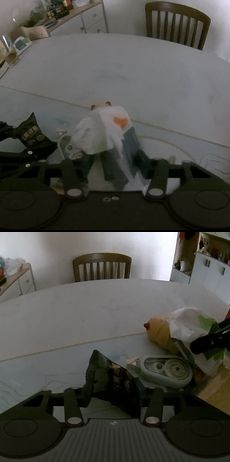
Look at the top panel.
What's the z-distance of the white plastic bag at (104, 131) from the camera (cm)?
Approx. 13 centimeters
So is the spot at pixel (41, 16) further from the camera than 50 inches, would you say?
No
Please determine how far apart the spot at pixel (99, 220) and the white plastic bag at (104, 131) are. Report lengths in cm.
Approx. 10 centimeters
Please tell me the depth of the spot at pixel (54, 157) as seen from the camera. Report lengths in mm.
Approx. 211 millimeters
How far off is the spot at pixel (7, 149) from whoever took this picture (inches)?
Approx. 9 inches
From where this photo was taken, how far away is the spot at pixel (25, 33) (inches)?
Approx. 21 inches
